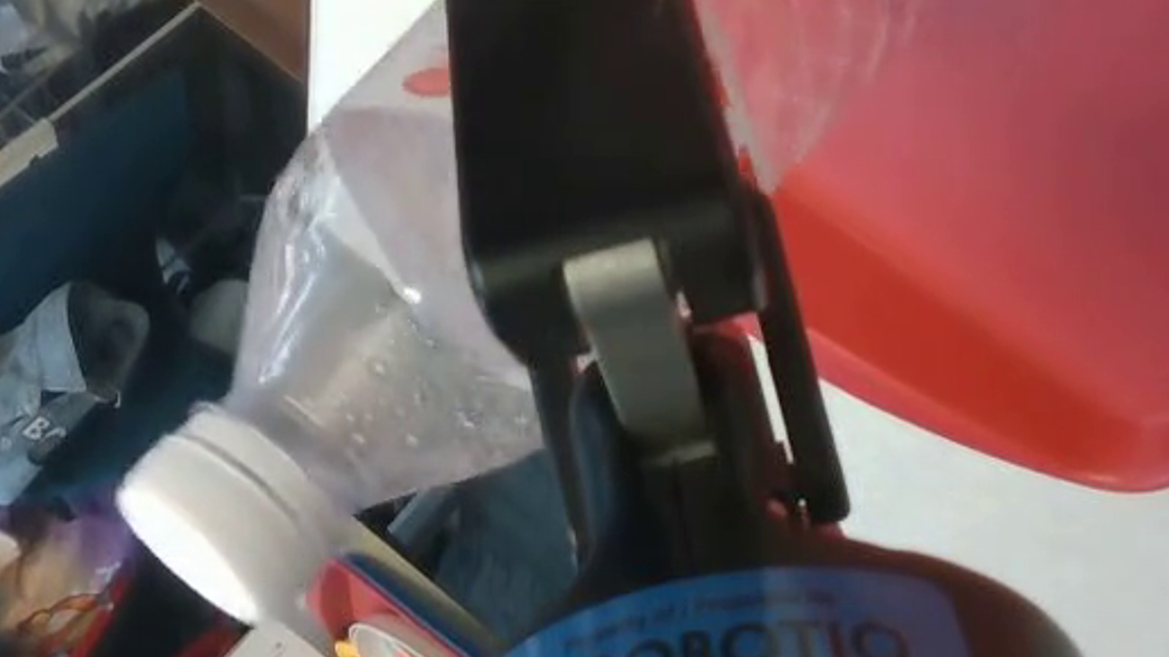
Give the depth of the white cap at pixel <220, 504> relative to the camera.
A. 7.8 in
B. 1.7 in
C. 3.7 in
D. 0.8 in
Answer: A
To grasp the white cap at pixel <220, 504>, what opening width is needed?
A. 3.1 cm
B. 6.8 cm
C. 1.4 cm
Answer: A
